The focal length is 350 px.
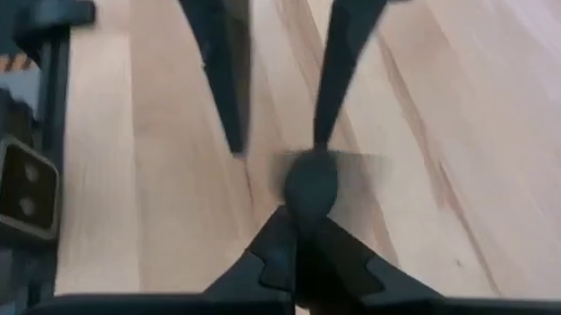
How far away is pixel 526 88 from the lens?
25.1cm

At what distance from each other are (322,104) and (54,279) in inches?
6.68

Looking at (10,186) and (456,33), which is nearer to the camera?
(10,186)

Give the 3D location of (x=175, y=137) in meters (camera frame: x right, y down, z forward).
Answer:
(-0.067, -0.013, 0.224)

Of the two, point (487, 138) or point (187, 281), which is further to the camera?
point (487, 138)

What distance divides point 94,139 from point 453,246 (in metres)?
0.225

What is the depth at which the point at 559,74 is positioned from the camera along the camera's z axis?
25.8 centimetres

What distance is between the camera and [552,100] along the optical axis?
0.811 feet

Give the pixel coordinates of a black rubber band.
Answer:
[310, 184]

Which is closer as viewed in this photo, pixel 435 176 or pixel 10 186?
pixel 10 186

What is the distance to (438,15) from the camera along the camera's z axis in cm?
28.1

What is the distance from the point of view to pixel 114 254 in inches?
7.48

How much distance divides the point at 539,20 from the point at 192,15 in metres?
0.289

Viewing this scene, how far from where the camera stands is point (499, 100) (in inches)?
9.67

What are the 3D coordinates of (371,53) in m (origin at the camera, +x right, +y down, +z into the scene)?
(0.066, -0.076, 0.261)

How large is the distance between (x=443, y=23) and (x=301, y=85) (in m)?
0.128

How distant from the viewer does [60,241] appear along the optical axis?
19.2 centimetres

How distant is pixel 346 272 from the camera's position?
2.63 inches
